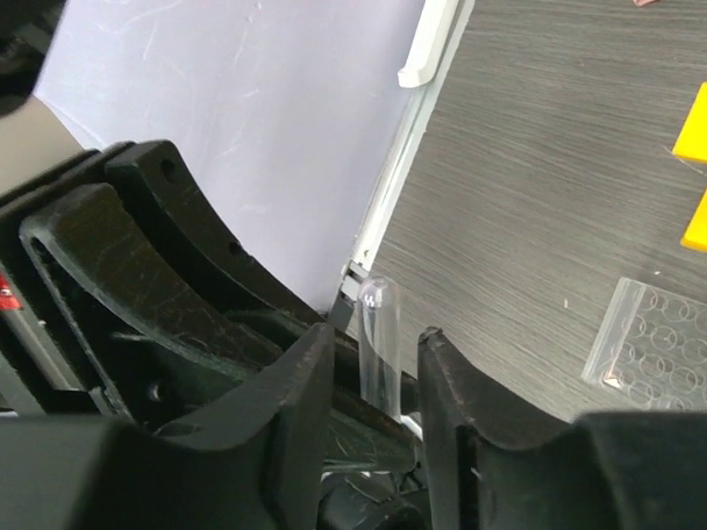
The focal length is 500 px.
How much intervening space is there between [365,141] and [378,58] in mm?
91

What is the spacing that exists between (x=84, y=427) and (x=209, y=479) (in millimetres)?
20

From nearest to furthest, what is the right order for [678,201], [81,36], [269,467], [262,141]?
[269,467], [678,201], [81,36], [262,141]

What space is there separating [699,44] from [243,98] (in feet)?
1.26

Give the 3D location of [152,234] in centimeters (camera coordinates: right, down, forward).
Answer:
(-5.8, -0.9, 14.9)

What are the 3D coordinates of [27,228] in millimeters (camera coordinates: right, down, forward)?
(-73, -8, 117)

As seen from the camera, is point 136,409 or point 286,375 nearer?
point 286,375

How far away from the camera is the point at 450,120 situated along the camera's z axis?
1.628 ft

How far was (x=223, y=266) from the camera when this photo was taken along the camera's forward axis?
0.15 meters

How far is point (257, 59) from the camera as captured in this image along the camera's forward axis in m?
0.49

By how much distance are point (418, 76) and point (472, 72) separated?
0.227 feet

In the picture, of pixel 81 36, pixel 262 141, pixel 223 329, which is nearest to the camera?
pixel 223 329

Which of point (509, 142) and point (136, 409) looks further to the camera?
point (509, 142)

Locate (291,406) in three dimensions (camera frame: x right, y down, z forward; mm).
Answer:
(-12, 27, 95)

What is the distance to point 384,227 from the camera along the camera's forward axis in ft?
1.81

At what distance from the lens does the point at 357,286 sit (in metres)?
0.59

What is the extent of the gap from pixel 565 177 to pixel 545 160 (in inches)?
0.97

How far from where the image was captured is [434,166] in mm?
507

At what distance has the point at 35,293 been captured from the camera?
12.3 centimetres

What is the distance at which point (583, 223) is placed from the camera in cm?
38.0

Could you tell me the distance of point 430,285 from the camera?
0.49 m

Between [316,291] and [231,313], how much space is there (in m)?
0.50

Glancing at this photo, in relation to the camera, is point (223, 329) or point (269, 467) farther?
point (223, 329)
